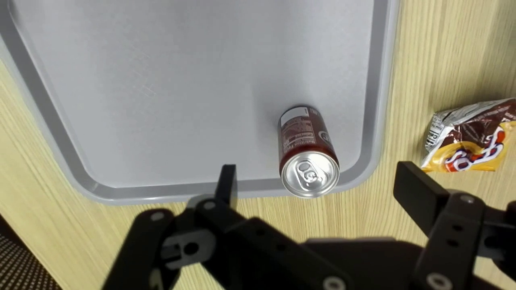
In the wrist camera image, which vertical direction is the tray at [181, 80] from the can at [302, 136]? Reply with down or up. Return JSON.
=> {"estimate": "up"}
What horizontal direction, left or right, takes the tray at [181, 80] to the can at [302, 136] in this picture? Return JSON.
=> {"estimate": "right"}
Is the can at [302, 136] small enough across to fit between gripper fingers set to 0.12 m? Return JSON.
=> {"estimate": true}
